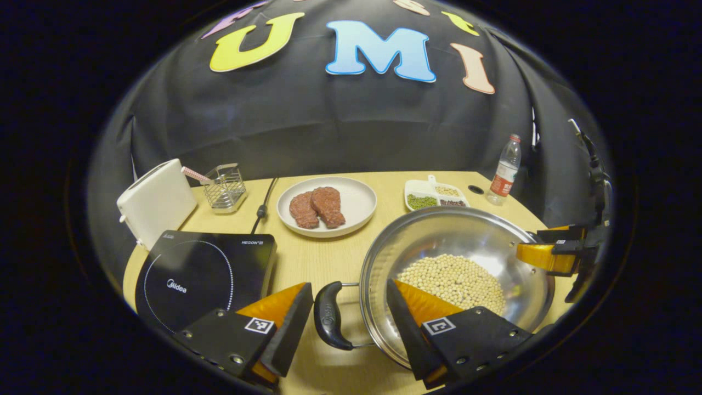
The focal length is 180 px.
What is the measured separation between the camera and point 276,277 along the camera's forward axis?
240 millimetres

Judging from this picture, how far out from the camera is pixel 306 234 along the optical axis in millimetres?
310

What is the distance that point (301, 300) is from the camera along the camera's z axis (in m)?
0.117

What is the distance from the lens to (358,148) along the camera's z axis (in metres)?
0.568

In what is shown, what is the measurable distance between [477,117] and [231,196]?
3.030 ft

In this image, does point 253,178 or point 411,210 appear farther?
point 253,178

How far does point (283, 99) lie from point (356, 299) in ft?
1.972

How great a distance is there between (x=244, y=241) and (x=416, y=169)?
614 millimetres

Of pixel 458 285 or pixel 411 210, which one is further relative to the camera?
pixel 411 210

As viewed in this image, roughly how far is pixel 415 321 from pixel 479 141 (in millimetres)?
809

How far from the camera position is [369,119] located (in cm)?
51.4

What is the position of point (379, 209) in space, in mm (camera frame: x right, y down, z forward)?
(65, 24, 400)

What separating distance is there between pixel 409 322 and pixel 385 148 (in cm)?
58.0

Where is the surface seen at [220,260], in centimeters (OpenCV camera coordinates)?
(-19.1, 9.9, 19.1)

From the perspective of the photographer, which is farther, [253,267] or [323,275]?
[323,275]

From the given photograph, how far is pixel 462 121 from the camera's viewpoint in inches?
20.47

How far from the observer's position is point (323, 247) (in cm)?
30.4

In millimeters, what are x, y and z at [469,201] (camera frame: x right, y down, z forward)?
(331, 3, 408)

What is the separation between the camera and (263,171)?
1.833 feet

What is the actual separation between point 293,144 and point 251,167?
0.183m

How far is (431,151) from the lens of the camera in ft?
1.941

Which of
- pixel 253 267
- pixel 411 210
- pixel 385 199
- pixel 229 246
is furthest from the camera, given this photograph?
pixel 385 199

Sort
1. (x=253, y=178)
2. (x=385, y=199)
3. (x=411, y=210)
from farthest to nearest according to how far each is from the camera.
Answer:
1. (x=253, y=178)
2. (x=385, y=199)
3. (x=411, y=210)
